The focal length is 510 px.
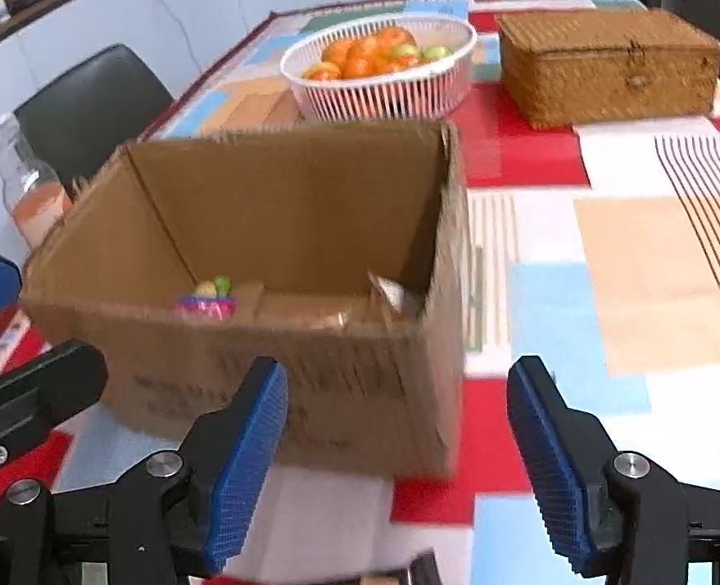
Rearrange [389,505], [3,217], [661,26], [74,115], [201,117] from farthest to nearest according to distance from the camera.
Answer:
1. [3,217]
2. [74,115]
3. [201,117]
4. [661,26]
5. [389,505]

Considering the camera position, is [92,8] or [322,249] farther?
[92,8]

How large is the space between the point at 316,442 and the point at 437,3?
101.3cm

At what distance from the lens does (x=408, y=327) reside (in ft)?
0.56

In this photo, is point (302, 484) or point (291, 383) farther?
point (302, 484)

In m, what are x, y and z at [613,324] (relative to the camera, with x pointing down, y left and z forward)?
(0.027, -0.178, 0.326)

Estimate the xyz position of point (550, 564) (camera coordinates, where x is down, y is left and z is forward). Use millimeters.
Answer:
(149, -98, 230)

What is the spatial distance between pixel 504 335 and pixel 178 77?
1589 millimetres

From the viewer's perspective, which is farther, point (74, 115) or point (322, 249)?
point (74, 115)

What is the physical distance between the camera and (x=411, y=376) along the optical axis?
18.7cm

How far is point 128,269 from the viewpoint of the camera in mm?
337

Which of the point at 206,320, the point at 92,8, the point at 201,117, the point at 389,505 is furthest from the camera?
the point at 92,8

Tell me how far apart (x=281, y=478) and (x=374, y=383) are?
146mm

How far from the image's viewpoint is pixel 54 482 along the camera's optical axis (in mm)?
317

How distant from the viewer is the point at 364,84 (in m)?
0.51

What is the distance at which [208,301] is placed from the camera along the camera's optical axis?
381 mm

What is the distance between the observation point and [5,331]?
17.64 inches

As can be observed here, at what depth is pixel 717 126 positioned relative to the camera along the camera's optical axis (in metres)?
0.46

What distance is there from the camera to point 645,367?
0.29 metres

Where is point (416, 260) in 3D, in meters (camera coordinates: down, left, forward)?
(-0.022, -0.038, 0.341)

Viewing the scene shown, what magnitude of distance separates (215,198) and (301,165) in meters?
0.08

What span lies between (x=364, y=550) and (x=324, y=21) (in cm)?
104.6

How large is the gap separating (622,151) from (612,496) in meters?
0.48
